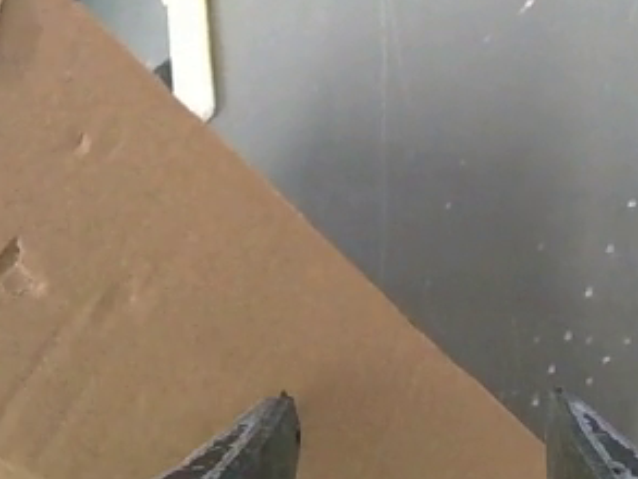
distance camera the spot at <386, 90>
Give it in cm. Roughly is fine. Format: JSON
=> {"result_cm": 35}
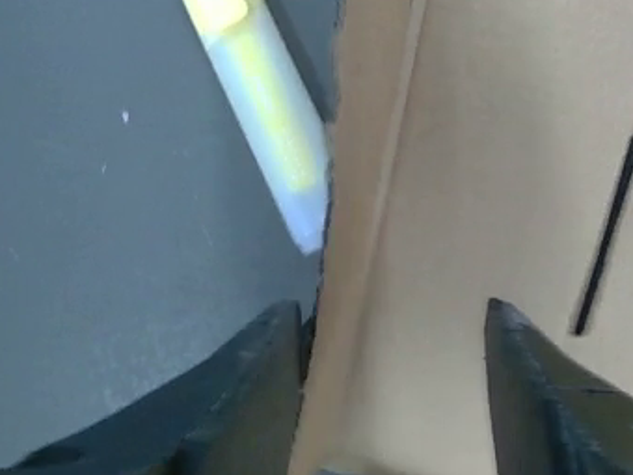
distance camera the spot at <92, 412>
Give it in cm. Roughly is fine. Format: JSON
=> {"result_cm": 25}
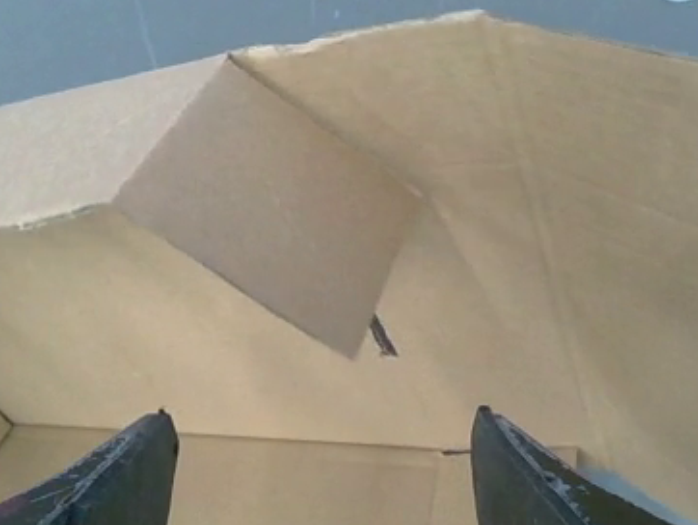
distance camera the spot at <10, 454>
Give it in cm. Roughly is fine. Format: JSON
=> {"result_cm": 39}
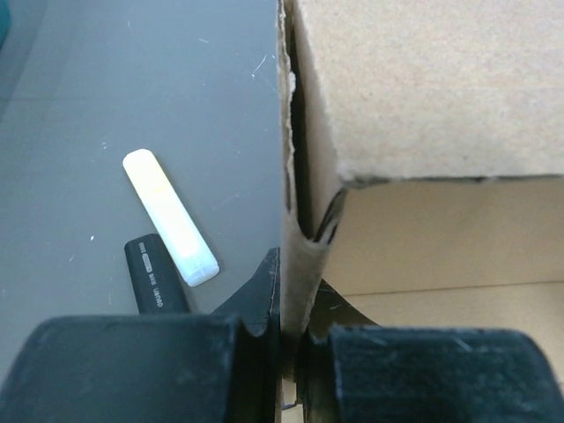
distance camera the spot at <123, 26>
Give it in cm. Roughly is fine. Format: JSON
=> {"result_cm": 37}
